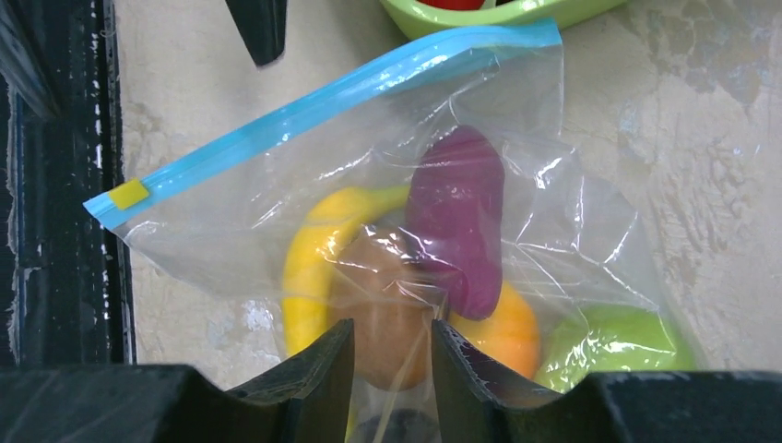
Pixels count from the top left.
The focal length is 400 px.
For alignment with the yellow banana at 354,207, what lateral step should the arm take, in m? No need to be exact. Left 0.02 metres.
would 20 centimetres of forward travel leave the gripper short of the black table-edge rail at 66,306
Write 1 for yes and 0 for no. 0
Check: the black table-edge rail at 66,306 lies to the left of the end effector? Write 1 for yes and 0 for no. 1
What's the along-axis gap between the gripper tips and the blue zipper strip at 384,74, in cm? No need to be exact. 9 centimetres.
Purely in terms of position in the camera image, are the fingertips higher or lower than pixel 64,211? Lower.
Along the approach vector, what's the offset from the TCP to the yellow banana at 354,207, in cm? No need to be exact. 10 centimetres.
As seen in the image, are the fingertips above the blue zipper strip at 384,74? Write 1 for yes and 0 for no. 0.
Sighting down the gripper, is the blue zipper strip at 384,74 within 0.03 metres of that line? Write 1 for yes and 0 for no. 0
